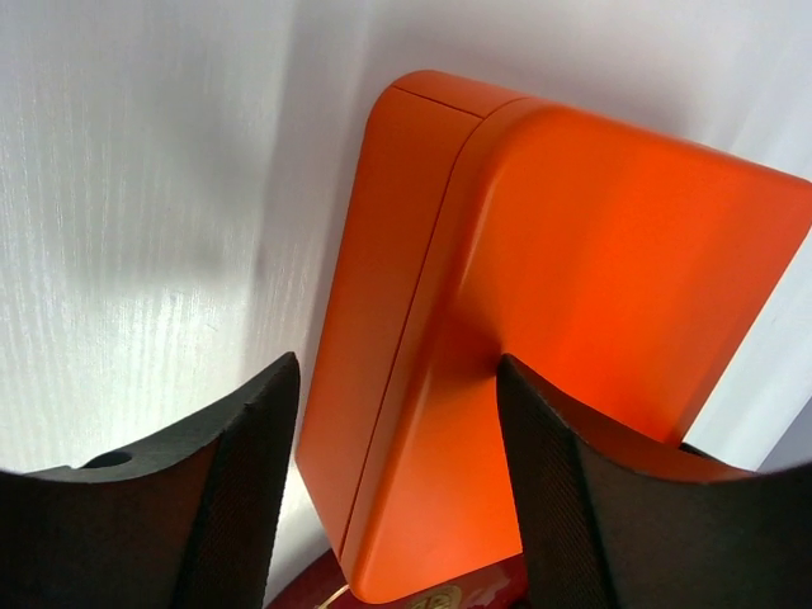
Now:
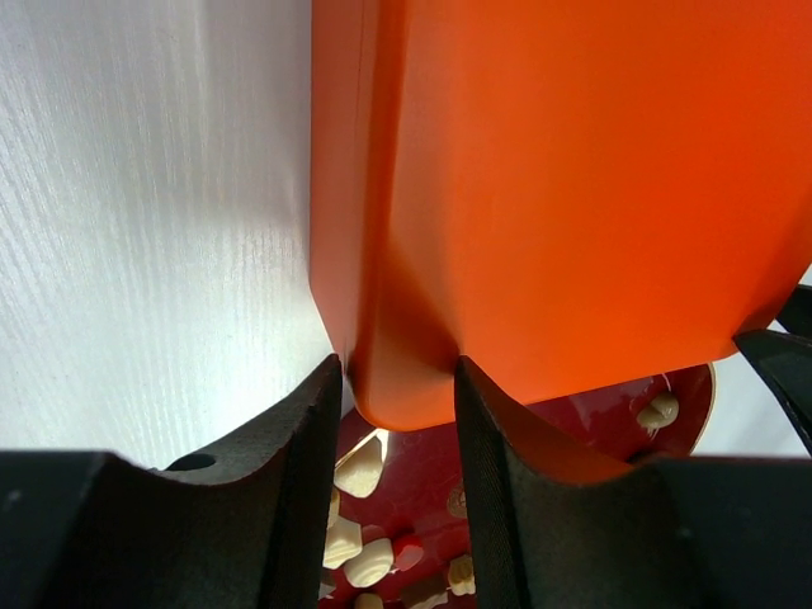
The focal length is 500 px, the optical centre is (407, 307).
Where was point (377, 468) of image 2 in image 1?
out of view
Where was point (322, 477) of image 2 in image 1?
on the gripper
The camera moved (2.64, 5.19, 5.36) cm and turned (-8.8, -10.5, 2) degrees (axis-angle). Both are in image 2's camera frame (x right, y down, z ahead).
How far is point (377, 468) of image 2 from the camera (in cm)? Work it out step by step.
Same point in image 1: out of view, so can't triangulate
Depth by eye ≈ 24.2 cm
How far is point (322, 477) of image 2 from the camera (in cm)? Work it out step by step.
Same point in image 1: it moves with the camera, so can't triangulate
Depth by eye ≈ 10.7 cm
